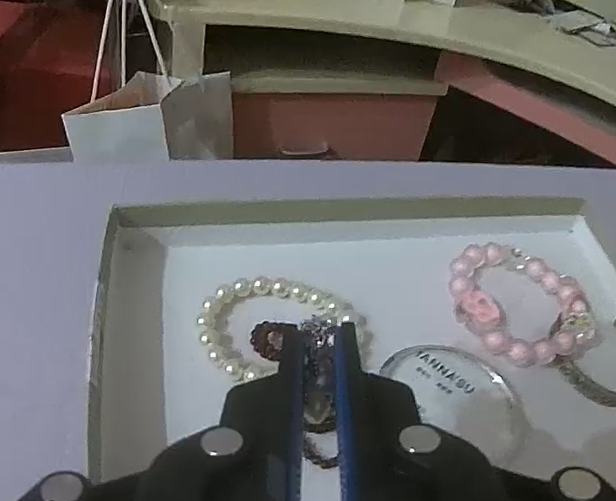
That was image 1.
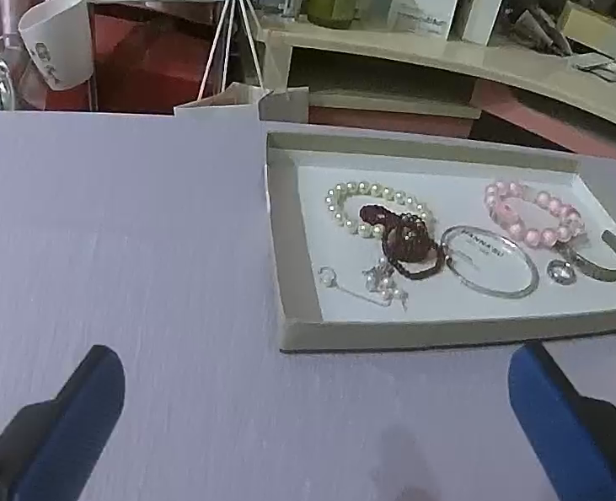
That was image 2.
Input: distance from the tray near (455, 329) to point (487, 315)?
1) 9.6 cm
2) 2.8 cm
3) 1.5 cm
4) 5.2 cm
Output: 4)
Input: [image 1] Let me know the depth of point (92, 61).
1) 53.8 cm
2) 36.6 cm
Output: 1)
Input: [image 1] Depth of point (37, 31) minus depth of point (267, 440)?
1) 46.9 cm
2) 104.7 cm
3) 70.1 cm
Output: 1)
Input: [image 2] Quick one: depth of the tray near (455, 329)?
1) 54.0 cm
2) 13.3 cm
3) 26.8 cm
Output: 3)
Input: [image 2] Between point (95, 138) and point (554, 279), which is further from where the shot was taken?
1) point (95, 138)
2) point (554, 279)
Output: 1)
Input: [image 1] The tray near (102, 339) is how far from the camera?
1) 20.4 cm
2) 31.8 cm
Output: 1)
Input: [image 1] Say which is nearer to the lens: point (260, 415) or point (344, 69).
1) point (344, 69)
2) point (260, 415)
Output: 2)
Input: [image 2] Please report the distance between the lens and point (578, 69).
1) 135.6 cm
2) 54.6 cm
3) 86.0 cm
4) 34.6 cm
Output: 3)
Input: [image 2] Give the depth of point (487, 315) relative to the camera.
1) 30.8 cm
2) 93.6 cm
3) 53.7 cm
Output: 1)
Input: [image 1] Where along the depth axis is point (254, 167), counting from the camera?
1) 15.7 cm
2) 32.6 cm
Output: 2)
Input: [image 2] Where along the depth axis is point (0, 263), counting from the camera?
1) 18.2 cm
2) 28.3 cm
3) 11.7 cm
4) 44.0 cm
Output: 2)
